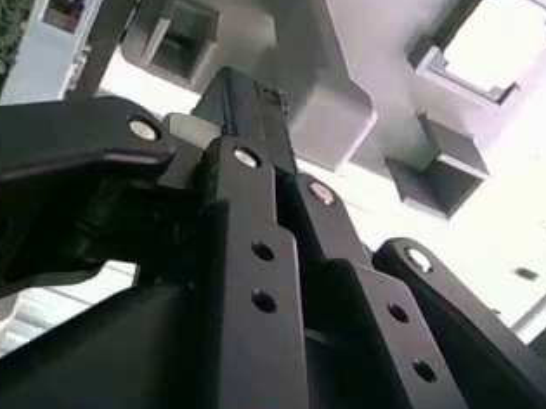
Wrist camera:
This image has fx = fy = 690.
Q1. Compute the depth of the point at (357, 137) in camera coordinates. A rough figure will do.
A1. About 243 mm.

Q2. Depth-wise, which is further back, the point at (458, 255) or the point at (94, 243)?
A2. The point at (458, 255).

Q3. Seen from the camera, which is farther off, the point at (221, 349) or the point at (191, 189)?
A3. The point at (191, 189).

Q4. Find the depth of the point at (66, 352). A rough figure will do.
A4. About 71 mm.

Q5. Camera-to-point at (515, 21) range? A rough figure will do.
A5. About 353 mm.

